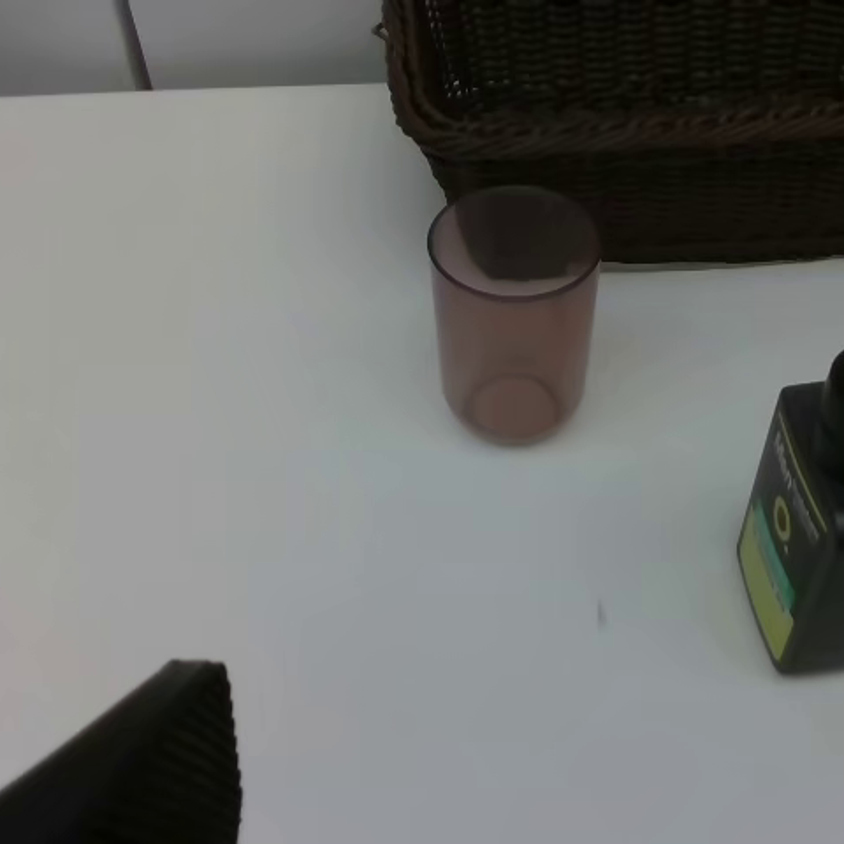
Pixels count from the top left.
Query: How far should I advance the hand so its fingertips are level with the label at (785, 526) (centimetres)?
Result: approx. 22.7 cm
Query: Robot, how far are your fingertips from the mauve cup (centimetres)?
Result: approx. 33.1 cm
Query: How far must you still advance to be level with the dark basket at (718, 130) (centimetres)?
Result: approx. 37.3 cm
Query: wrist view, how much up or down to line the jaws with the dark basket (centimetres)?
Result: up 1.3 cm
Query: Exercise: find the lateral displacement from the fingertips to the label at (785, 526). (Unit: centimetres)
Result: right 8.4 cm
